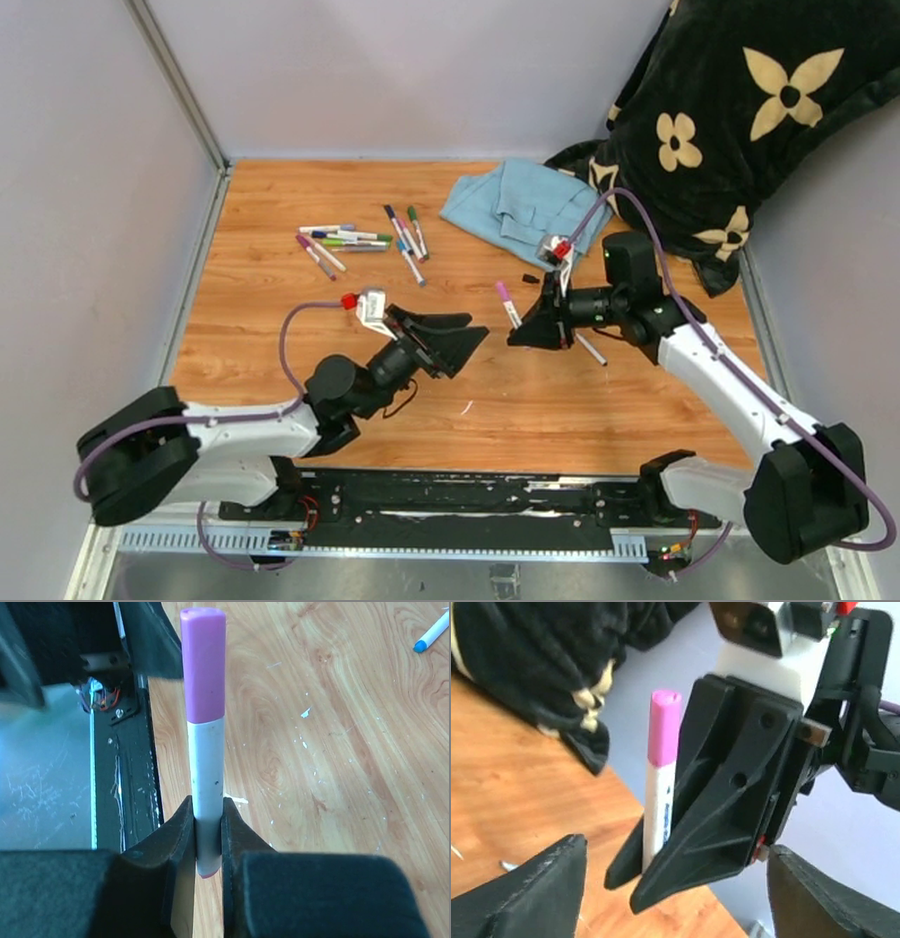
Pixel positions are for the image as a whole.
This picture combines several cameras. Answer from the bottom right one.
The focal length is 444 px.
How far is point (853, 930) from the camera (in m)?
0.078
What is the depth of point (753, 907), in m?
0.775
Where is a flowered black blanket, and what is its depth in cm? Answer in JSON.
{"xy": [536, 612], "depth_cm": 53.6}
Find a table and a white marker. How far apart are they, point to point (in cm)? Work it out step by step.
Table: at (480, 804), depth ~ 46.2 cm
White marker: at (653, 804), depth ~ 19.7 cm
Difference in the image plane ~ 19.7 cm
Depth difference = 46.2 - 19.7 = 26.5 cm
Distance = sqrt(difference in the image plane**2 + depth difference**2) = sqrt(19.7**2 + 26.5**2) = 33.0 cm
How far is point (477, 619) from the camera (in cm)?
52.5
